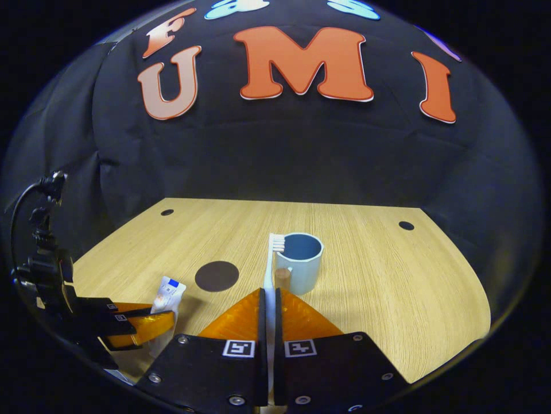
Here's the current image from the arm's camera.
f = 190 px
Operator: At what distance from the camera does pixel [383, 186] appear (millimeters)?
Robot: 517 millimeters
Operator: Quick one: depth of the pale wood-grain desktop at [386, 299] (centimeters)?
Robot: 25.5 centimeters
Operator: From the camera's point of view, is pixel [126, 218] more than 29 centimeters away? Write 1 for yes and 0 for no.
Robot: 1
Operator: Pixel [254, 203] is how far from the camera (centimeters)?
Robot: 64.6 centimeters
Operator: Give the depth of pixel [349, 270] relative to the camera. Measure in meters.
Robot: 0.338 meters
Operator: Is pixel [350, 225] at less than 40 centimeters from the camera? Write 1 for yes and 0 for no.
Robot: 0
